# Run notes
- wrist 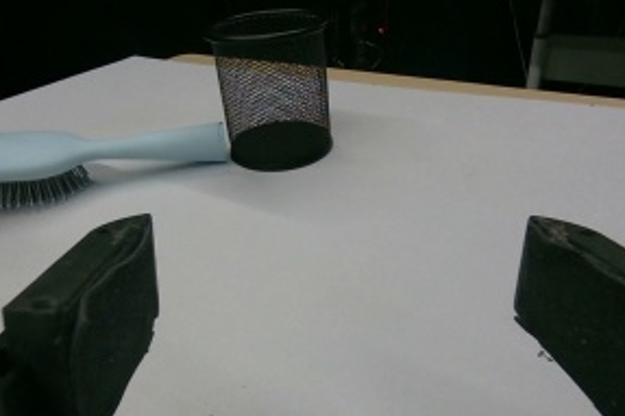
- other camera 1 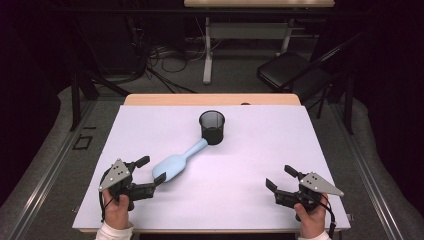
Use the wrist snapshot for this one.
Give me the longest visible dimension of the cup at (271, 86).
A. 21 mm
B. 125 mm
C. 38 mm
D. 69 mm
B

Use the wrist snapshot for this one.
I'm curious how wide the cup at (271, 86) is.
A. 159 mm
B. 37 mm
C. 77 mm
C

